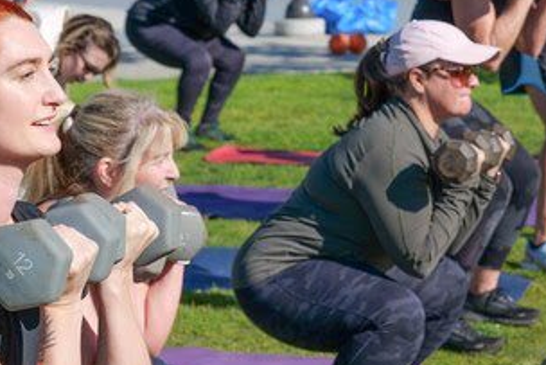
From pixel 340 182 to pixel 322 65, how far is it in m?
11.6

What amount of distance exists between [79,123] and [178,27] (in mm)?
7583

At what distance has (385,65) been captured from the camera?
5.23m

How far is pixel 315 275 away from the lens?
16.8 feet

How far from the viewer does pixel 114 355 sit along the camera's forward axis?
121 inches

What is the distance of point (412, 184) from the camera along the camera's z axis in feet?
16.6

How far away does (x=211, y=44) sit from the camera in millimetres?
11719

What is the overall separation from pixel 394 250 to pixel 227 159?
5886mm

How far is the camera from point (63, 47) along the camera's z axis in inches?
249

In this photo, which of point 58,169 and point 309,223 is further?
point 309,223

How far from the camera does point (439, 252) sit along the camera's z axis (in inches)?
201

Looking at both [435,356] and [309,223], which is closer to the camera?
[309,223]

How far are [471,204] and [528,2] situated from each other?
5.19ft

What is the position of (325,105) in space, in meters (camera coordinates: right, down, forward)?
(0.42, -0.61, 13.66)

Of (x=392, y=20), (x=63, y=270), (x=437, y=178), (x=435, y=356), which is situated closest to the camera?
(x=63, y=270)

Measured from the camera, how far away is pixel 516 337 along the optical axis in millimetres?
6715

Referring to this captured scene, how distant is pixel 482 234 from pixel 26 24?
3595mm

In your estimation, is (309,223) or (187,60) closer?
(309,223)

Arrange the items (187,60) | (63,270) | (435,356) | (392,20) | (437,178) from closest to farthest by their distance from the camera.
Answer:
(63,270) < (437,178) < (435,356) < (187,60) < (392,20)

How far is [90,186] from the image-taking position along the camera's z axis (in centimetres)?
404

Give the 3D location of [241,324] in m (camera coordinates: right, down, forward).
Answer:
(-0.13, 0.57, 6.93)

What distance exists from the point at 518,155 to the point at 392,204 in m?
1.84

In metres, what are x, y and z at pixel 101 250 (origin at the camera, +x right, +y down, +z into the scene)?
(-0.27, 0.11, 2.73)
